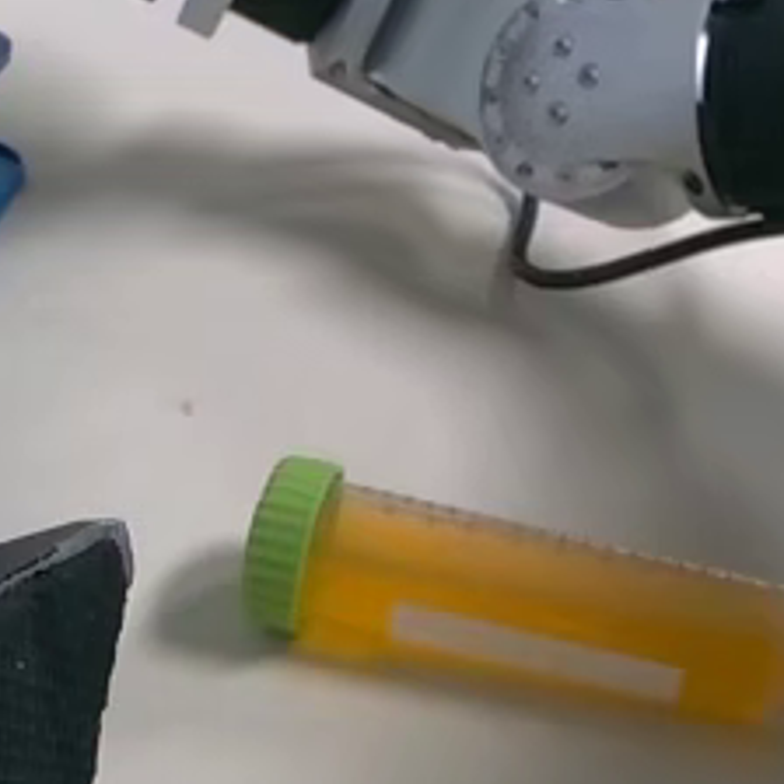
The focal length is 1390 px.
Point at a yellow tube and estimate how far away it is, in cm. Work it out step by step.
Location: (362, 575)
Edge pixels: (518, 685), (558, 537)
Apparent size = √((558 - 518)² + (685 - 537)²) = 153 px
True size ≈ 2.9 cm
Distance = focal length × true size / apparent size = 1390 × 2.9 / 153 = 26.3 cm
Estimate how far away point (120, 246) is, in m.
0.380
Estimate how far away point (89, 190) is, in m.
0.403
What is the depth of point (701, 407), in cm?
35.0
